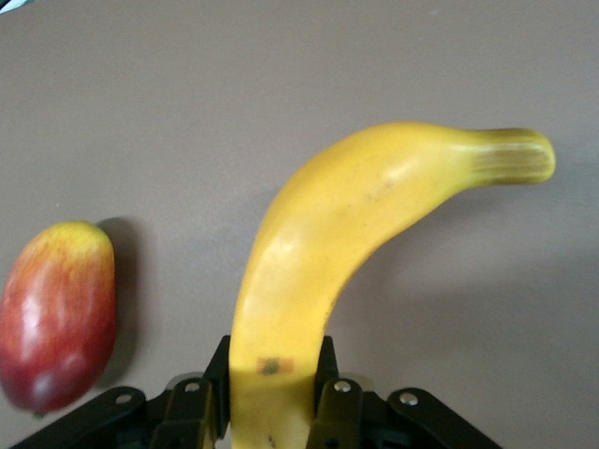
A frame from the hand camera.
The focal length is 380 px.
Report the depth value at the banana near (327, 273). Use mm. Roughly is fine. 126 millimetres
Estimate the camera's range to the spot at (394, 401). Use mm. Roughly is fine. 109 millimetres
Which object, the spot at (109, 93) or the spot at (506, 378), has more distance to the camera? The spot at (109, 93)
The spot at (490, 410) is how far from the camera in mm? Roughly is fine. 202 millimetres
Which has the larger depth value, the spot at (303, 402) or the spot at (210, 317)? The spot at (210, 317)
Quick one: depth of the spot at (248, 37) in mm? Roughly is fine. 233 millimetres
Report the point-to-point distance between the spot at (394, 401) and the spot at (210, 317). Use mm. Roughly is fine. 157 millimetres
Give me the direct distance from the banana near (327, 273) to the spot at (490, 410). Use mm. Roughly is fine. 148 millimetres
